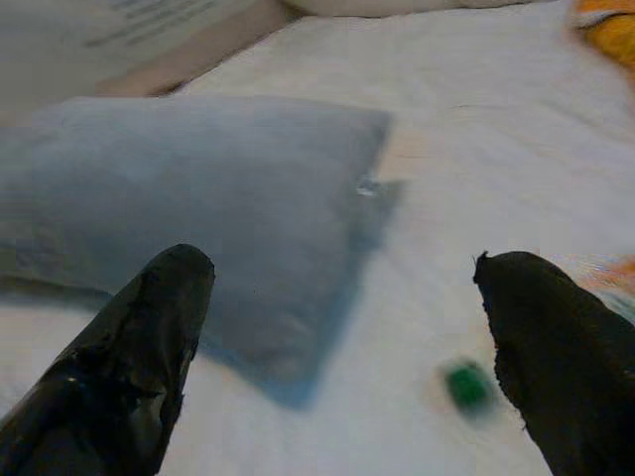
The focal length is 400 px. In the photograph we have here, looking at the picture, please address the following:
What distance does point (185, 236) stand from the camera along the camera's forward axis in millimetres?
264

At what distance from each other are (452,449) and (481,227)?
0.210 metres

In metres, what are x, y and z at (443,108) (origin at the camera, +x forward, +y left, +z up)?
(0.586, -0.184, 0.183)

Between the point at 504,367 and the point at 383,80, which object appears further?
the point at 383,80

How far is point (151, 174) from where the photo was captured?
28.1 cm

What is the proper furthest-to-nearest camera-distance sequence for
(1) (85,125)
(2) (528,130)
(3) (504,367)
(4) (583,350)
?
(2) (528,130) > (1) (85,125) > (3) (504,367) > (4) (583,350)

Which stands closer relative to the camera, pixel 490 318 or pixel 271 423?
pixel 490 318

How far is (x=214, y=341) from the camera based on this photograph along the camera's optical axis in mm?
272

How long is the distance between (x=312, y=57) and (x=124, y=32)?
35.9 centimetres

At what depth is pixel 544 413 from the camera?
74 millimetres

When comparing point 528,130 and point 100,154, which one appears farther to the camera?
point 528,130

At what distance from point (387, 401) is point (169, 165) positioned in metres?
0.221

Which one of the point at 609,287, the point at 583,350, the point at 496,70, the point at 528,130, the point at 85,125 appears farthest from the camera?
the point at 496,70

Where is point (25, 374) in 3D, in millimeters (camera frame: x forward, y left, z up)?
(354, 250, -120)

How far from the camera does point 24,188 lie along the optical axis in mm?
313

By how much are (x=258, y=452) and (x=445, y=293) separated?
0.185 meters

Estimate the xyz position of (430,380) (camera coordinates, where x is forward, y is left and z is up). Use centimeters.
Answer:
(28.1, -7.9, -10.0)

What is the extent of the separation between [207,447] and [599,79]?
2.195 ft

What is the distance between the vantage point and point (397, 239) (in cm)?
39.3

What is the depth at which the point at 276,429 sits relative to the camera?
0.901 feet

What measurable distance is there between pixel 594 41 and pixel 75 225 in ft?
2.460

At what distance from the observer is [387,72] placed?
28.61 inches

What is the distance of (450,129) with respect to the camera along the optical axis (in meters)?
0.537
